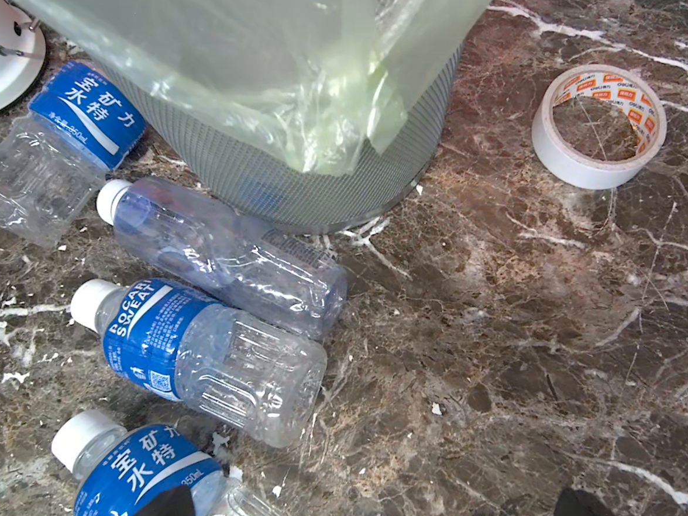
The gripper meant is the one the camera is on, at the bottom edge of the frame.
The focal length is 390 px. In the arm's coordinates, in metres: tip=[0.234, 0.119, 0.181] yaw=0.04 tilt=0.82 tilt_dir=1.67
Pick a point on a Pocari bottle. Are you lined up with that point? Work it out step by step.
Pocari bottle: pixel (185, 346)
Where the gripper would land, going straight down: (383, 467)
Offset right in the image ≈ -0.110 m
Offset up in the image ≈ 0.062 m
Image right, in the arm's axes = (cos(yaw), sin(yaw)) = (cos(0.04), sin(0.04)) = (0.999, 0.040)
Image up, in the arm's axes = (-sin(yaw), cos(yaw)) = (-0.040, 0.999)
Move = offset right × image right + offset up × image up = -0.110 × (0.999, 0.040) + 0.062 × (-0.040, 0.999) = (-0.112, 0.058) m
Target = tip + move = (0.234, 0.119) + (-0.112, 0.058) = (0.122, 0.177) m
Distance to move = √((-0.112)² + 0.058²) = 0.126 m
Lined up (within 0.02 m)? 0.126 ≥ 0.02, so no
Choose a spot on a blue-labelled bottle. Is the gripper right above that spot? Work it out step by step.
Blue-labelled bottle: pixel (68, 141)
Where the gripper would land, going straight down: (383, 467)
Offset right in the image ≈ -0.217 m
Offset up in the image ≈ 0.201 m
Image right, in the arm's axes = (cos(yaw), sin(yaw)) = (cos(0.04), sin(0.04)) = (0.999, 0.040)
Image up, in the arm's axes = (-sin(yaw), cos(yaw)) = (-0.040, 0.999)
Move = offset right × image right + offset up × image up = -0.217 × (0.999, 0.040) + 0.201 × (-0.040, 0.999) = (-0.225, 0.192) m
Target = tip + move = (0.234, 0.119) + (-0.225, 0.192) = (0.009, 0.311) m
Distance to move = √((-0.225)² + 0.192²) = 0.296 m
Lined up (within 0.02 m)? 0.296 ≥ 0.02, so no
